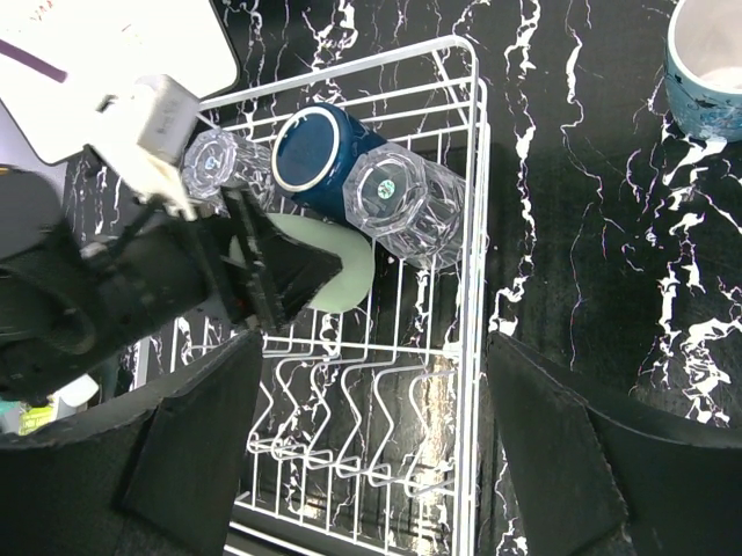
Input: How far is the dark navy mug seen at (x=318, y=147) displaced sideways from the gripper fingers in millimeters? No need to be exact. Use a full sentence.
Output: For the fingers to line up with the dark navy mug seen at (x=318, y=147), the hand should shift 42 millimeters to the left.
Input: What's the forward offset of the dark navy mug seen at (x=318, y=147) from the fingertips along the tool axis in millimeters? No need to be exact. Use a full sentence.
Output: For the fingertips to be even with the dark navy mug seen at (x=318, y=147), the arm must advance 227 millimeters.
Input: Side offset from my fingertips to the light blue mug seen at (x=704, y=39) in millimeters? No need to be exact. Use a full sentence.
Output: I need to move sideways to line up with the light blue mug seen at (x=704, y=39), and the move is 211 millimeters to the right.
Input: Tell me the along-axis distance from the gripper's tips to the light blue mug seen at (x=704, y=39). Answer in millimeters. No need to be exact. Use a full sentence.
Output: The remaining forward travel before the fingers are even with the light blue mug seen at (x=704, y=39) is 220 millimeters.
